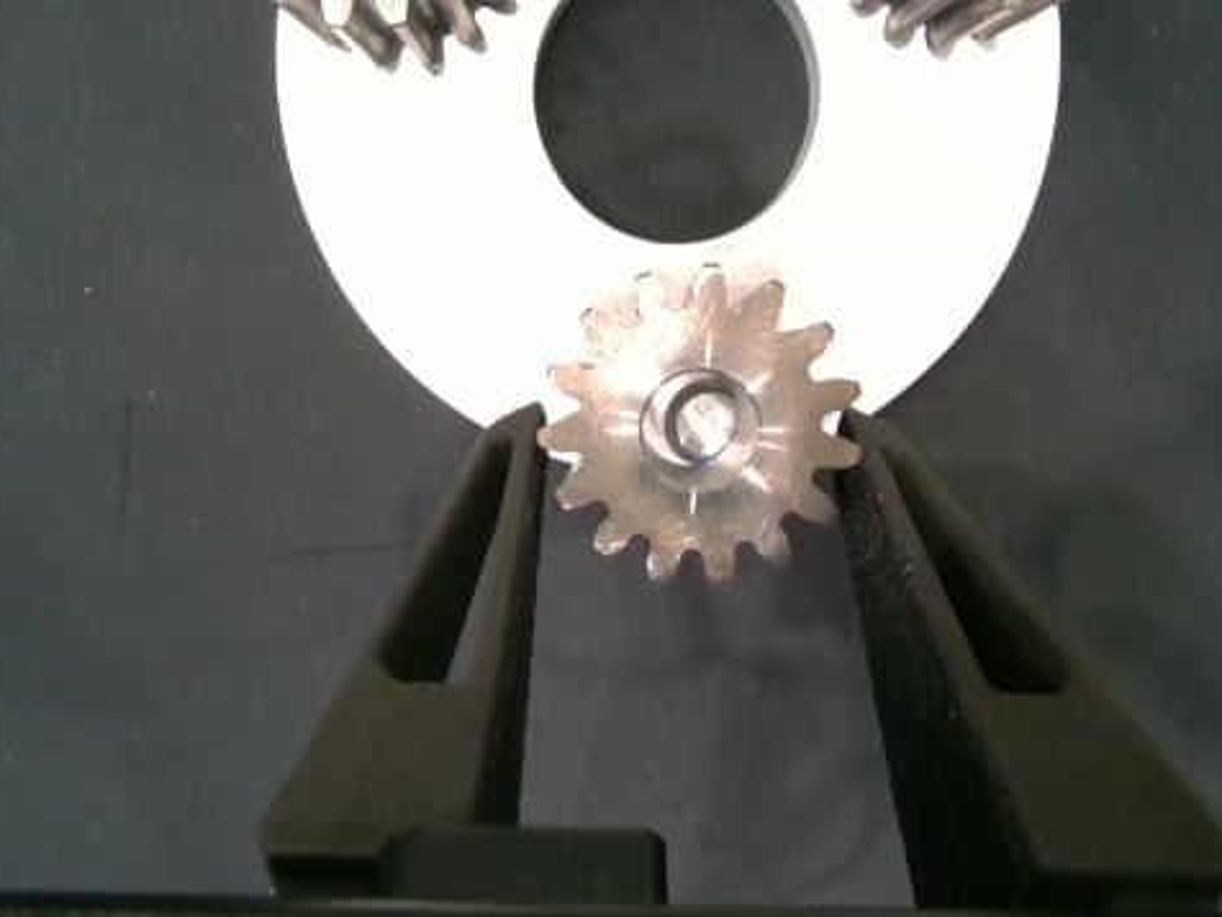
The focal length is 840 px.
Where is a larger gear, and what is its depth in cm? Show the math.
Location: (697, 435)
Edges: (542, 430), (822, 419)
Size in pixels = √((822 − 542)² + (430 − 419)²) = 280 px
Actual size ≈ 3.6 cm
Distance from the camera = focal length × actual size / size in pixels = 840 × 3.6 / 280 = 10.8 cm
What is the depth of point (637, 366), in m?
0.107
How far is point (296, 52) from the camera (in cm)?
14.3
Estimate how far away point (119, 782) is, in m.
0.179
